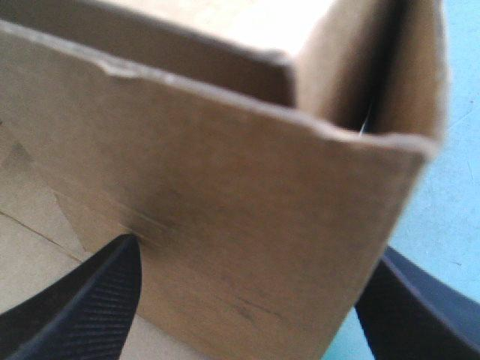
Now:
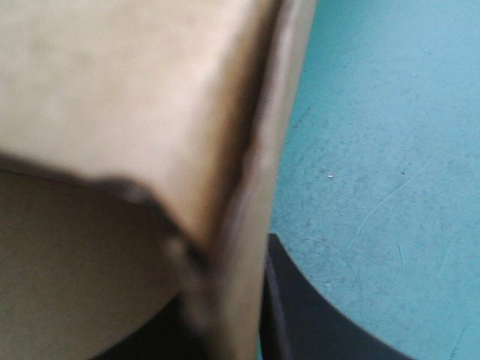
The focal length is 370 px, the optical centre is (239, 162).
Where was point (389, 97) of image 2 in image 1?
[447, 38]
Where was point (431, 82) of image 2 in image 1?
out of view
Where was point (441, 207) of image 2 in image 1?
out of view
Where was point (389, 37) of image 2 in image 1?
out of view
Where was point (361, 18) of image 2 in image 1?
out of view
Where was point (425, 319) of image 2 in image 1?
out of view
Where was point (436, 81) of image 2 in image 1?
out of view
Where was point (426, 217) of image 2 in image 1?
out of view
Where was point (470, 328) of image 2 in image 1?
out of view
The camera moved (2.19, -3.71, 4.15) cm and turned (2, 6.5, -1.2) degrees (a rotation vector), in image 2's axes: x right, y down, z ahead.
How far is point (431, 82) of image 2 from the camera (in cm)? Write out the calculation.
Same point in image 1: out of view, so can't triangulate
Estimated depth ≈ 29.1 cm
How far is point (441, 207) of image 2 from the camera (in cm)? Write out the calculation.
Same point in image 1: out of view, so can't triangulate
Estimated depth ≈ 23.5 cm
